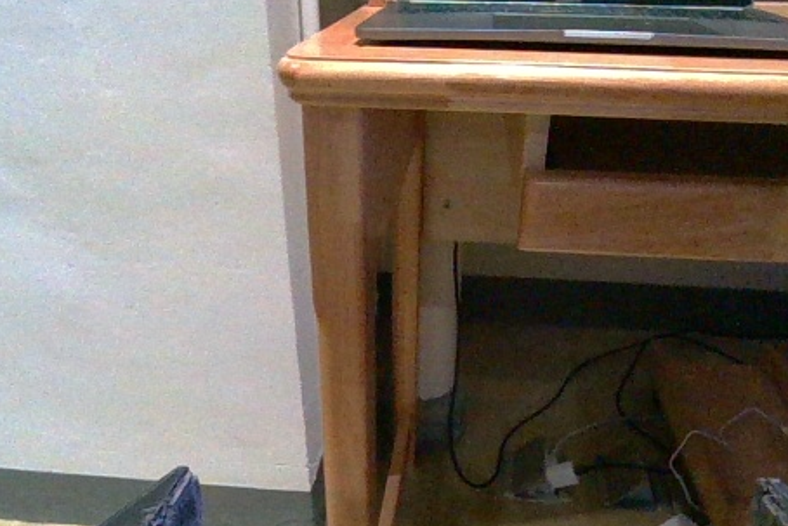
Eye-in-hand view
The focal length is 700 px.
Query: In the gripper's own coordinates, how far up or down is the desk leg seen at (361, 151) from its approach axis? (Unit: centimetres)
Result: 3.3 cm down
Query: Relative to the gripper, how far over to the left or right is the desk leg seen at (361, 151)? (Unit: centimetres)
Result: 3.9 cm left
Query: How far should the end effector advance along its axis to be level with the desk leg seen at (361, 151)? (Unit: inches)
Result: approx. 13.5 in
